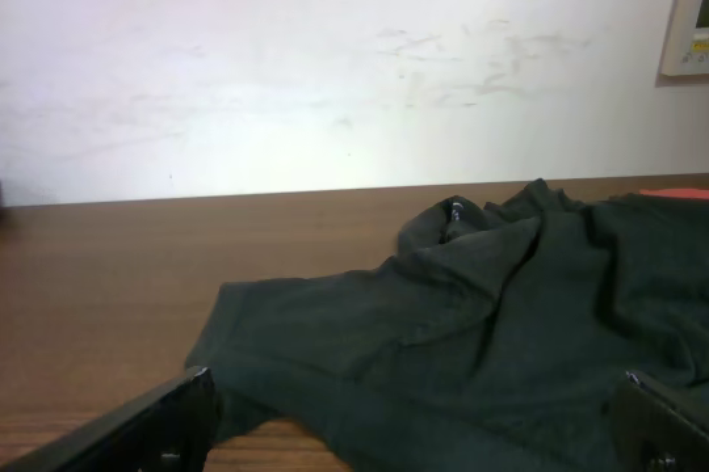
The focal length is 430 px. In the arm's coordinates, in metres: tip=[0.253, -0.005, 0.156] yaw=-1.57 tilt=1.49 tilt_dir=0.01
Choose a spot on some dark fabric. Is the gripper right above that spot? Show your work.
Dark fabric: pixel (523, 329)
Where the gripper would land: below the image
Offset right in the image: about 0.079 m
Offset up in the image: about 0.200 m
Image right, in the arm's axes = (cos(yaw), sin(yaw)) = (cos(-1.57), sin(-1.57)) = (0.001, -1.000)
Image up, in the arm's axes = (-sin(yaw), cos(yaw)) = (1.000, 0.001)
Move = offset right * image right + offset up * image up = 0.079 * (0.001, -1.000) + 0.200 * (1.000, 0.001) = (0.200, -0.079) m
Goal = tip + move = (0.253, -0.005) + (0.200, -0.079) = (0.453, -0.084) m
Length of the move = sqrt(0.200^2 + (-0.079)^2) = 0.215 m
Lined up (within 0.02 m)? 0.215 >= 0.02, so no
